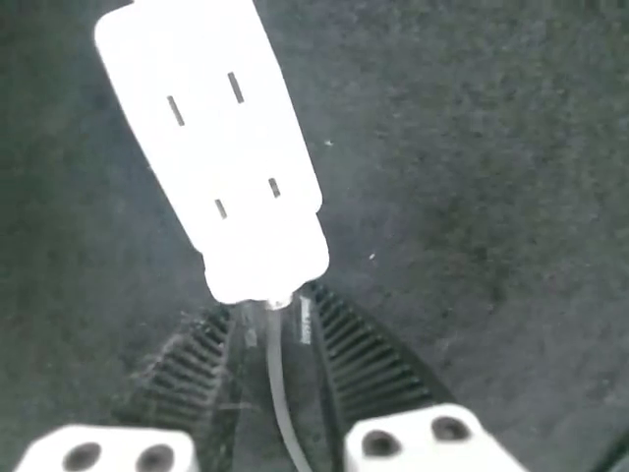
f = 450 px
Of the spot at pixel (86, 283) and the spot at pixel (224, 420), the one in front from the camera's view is the spot at pixel (224, 420).
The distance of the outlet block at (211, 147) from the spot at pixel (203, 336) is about 4.2 cm.
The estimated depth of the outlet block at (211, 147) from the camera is 8.8 cm.
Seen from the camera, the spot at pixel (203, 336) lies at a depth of 9.9 cm.
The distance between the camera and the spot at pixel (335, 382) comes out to 8.9 cm.
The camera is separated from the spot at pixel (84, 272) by 11.4 cm.
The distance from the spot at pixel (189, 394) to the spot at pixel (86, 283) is 4.9 cm.
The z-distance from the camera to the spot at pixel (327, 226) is 11.6 cm.
